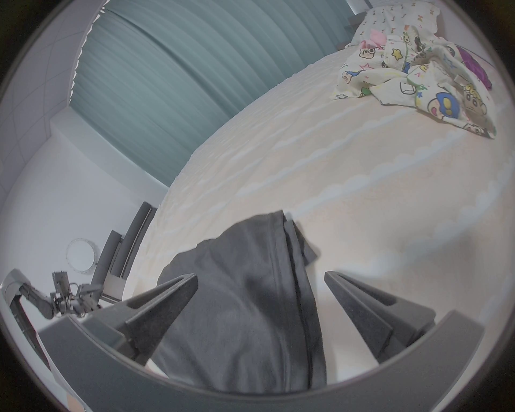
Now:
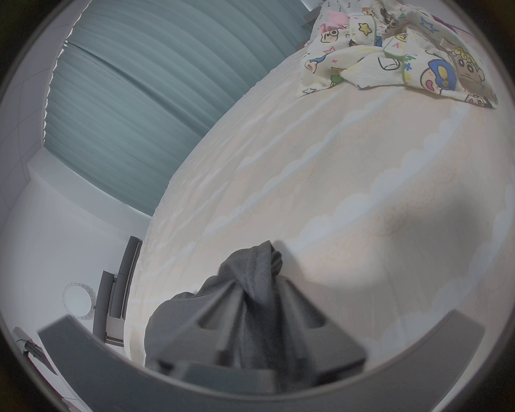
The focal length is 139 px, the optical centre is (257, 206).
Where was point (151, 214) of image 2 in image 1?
[168, 183]
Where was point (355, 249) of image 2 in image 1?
[354, 206]
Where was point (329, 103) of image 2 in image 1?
[356, 110]
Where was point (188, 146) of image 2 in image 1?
[215, 124]
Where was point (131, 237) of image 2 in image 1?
[144, 203]
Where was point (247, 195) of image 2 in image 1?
[280, 168]
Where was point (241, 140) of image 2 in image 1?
[276, 126]
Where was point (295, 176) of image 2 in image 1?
[320, 159]
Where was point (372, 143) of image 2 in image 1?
[379, 145]
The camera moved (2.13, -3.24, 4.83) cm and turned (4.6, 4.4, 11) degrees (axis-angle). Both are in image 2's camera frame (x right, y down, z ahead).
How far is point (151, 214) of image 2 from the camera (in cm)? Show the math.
Same point in image 1: (168, 183)
Lens distortion: too large to triangulate
Estimated depth ~ 202.8 cm
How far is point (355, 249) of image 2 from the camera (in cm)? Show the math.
Same point in image 1: (354, 206)
Lens distortion: too large to triangulate
Estimated depth ~ 7.0 cm
